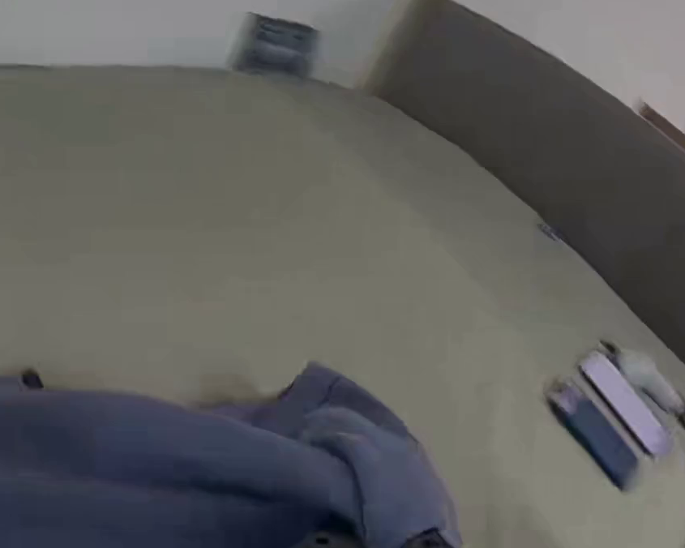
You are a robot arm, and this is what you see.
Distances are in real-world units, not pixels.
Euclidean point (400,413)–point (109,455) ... 26 cm
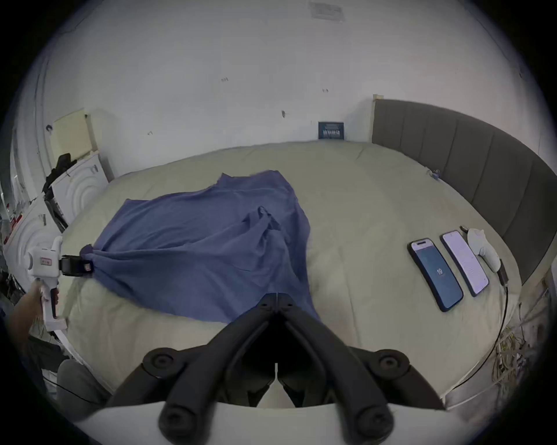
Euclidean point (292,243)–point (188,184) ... 48 cm
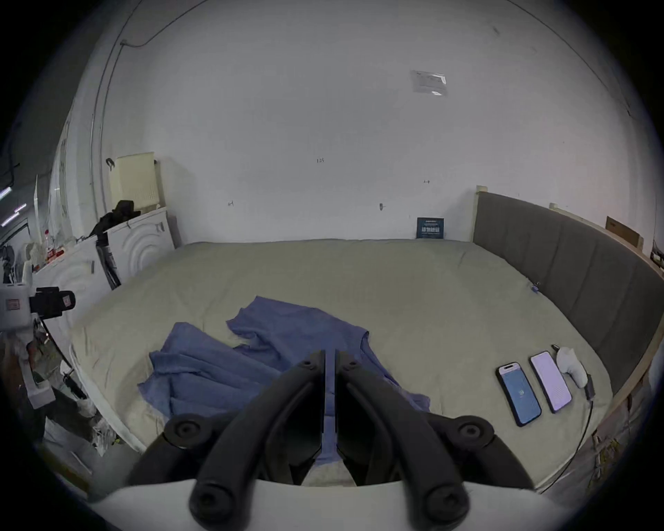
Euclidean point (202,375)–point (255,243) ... 95 cm
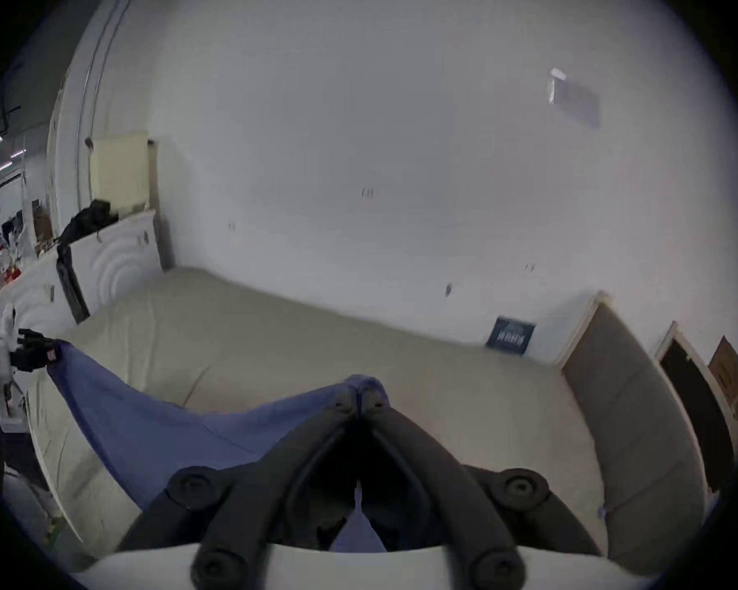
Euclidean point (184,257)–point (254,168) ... 79 cm
